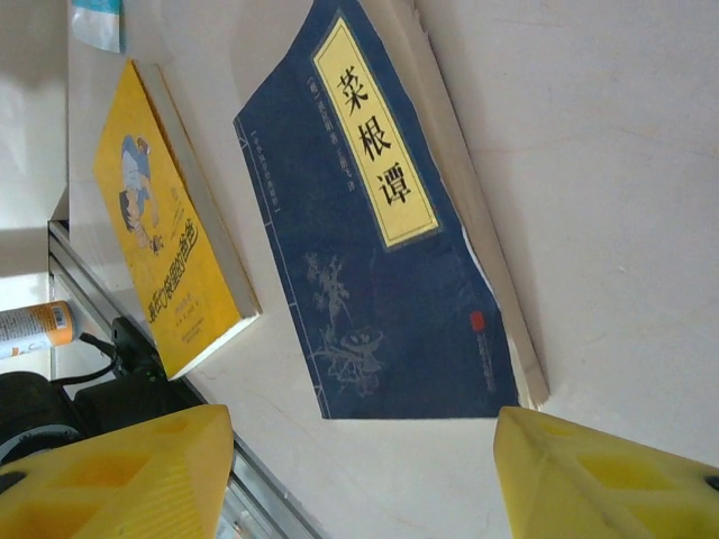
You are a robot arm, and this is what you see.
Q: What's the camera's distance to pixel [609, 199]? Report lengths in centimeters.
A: 15.0 centimetres
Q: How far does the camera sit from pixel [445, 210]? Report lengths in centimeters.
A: 17.4 centimetres
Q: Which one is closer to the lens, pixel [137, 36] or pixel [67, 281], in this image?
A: pixel [137, 36]
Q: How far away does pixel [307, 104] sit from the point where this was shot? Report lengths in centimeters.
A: 21.3 centimetres
